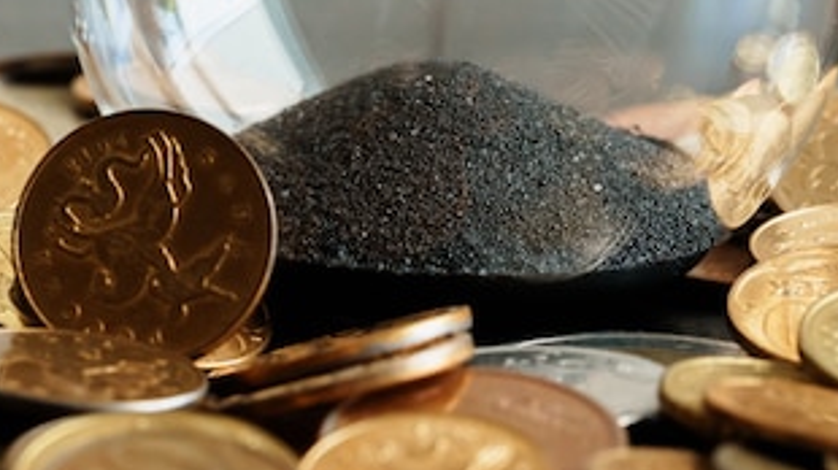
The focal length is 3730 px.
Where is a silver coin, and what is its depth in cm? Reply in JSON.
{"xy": [587, 374], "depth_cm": 33.3}
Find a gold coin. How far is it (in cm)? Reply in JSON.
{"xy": [168, 463], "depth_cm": 30.2}
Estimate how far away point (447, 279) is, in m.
0.35
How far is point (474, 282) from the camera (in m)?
0.35
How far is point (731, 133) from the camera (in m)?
0.35
